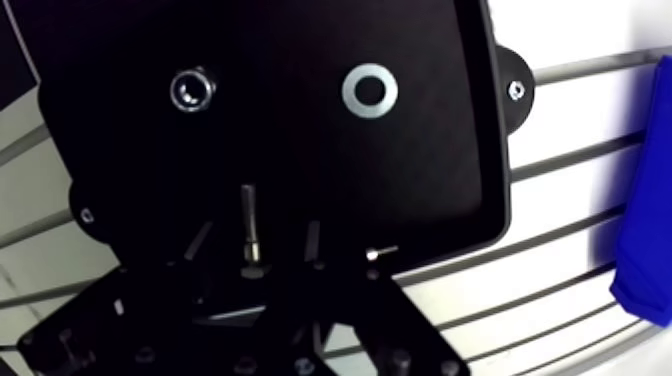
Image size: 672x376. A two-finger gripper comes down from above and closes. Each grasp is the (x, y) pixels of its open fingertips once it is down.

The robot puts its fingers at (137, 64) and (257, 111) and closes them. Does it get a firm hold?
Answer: Yes

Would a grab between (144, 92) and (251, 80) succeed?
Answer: Yes

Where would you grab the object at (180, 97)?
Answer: [[168, 49], [225, 125]]

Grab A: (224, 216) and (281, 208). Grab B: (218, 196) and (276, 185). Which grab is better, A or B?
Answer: A

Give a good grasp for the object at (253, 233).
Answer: [[225, 221], [281, 221]]

